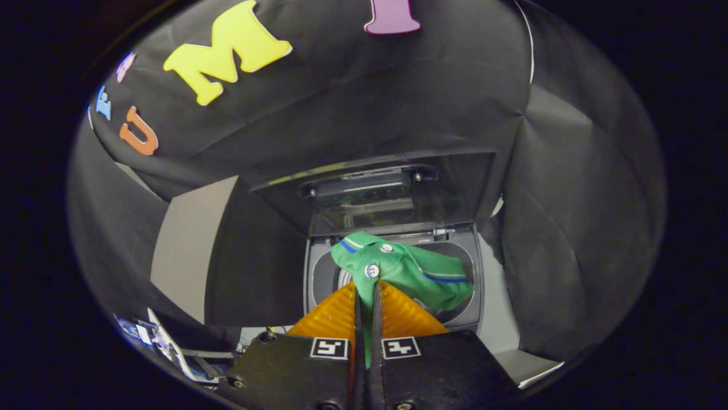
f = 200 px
[INFO] distance from camera to pixel (x=424, y=160): 0.229 m
[INFO] farther from lens, pixel (x=330, y=290) or the small green garment located at (x=411, y=273): Pixel (x=330, y=290)
[INFO] the small top-loading washing machine located at (x=474, y=269) z-depth: 0.309 m
[INFO] sensor-to-pixel (x=234, y=194) distance: 0.308 m
